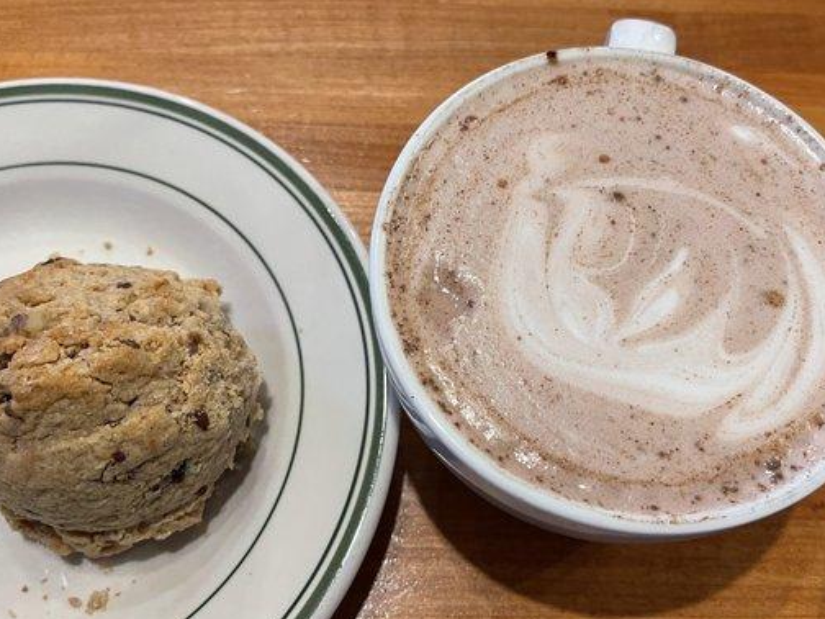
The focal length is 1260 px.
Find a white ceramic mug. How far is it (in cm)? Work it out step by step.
Location: (527, 492)
Opposite edges: (596, 536), (635, 20)
Span in the image = √((635 − 596)² + (536 − 20)²) = 517 px
Real span ≈ 10.7 cm
Distance from the camera = focal length × real span / span in the image = 1260 × 10.7 / 517 = 26.1 cm
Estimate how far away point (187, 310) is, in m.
0.300
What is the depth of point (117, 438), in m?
0.281
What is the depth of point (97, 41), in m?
0.372
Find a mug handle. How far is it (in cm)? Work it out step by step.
Location: (642, 36)
Opposite edges: (609, 31), (675, 41)
Span in the image = √((675 − 609)² + (41 − 31)²) = 67 px
Real span ≈ 1.6 cm
Distance from the camera = focal length × real span / span in the image = 1260 × 1.6 / 67 = 30.1 cm
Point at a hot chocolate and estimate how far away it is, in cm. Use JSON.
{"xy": [635, 285], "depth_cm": 27.8}
